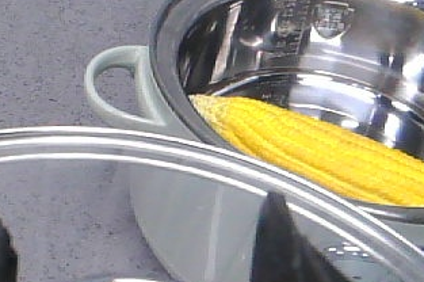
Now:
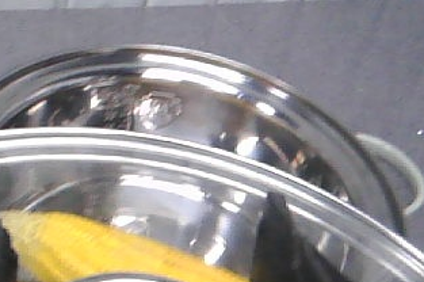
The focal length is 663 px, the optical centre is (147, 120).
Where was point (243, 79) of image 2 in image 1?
out of view
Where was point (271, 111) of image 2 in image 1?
out of view
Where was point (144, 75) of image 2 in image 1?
out of view
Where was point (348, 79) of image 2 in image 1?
out of view
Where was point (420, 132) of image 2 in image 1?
out of view
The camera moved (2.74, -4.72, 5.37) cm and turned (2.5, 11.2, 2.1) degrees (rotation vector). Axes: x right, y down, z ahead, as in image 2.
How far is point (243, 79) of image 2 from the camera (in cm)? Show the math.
Match in image 1: out of view, so can't triangulate
Estimated depth ≈ 42.2 cm
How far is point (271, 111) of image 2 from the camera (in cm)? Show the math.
Match in image 1: out of view, so can't triangulate
Estimated depth ≈ 41.2 cm
